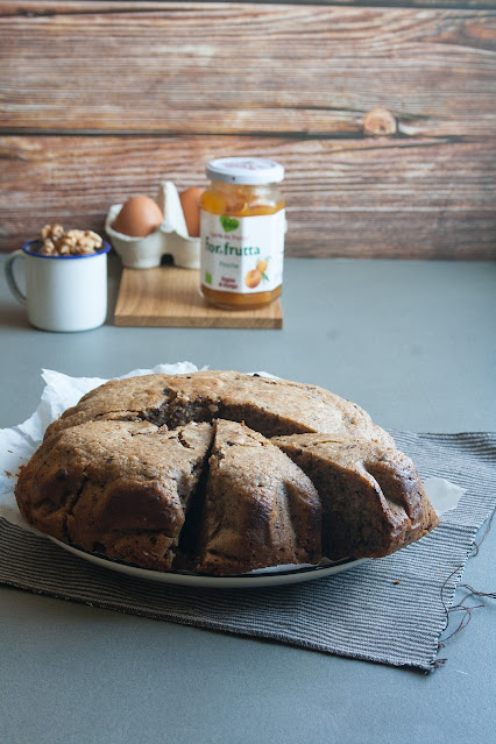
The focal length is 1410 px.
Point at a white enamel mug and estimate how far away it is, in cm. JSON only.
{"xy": [62, 288], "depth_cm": 120.3}
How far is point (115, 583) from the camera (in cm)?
83.2
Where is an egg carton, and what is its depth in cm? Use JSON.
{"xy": [158, 238], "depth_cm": 134.3}
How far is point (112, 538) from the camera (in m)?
0.82
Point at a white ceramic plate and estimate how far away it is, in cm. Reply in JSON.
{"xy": [219, 582], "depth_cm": 80.7}
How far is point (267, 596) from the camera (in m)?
0.83
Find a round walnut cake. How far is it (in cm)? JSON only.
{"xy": [221, 476], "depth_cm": 81.8}
